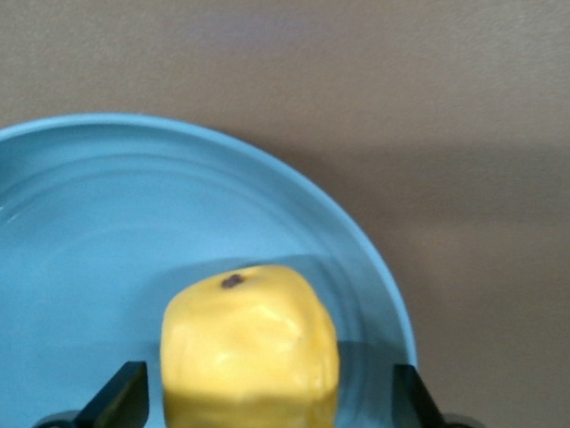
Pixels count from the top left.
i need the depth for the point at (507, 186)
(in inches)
6.1
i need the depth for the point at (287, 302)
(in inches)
4.9
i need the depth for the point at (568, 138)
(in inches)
5.9
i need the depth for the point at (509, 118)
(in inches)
5.9
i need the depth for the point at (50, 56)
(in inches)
5.7
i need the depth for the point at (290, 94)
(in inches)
5.8
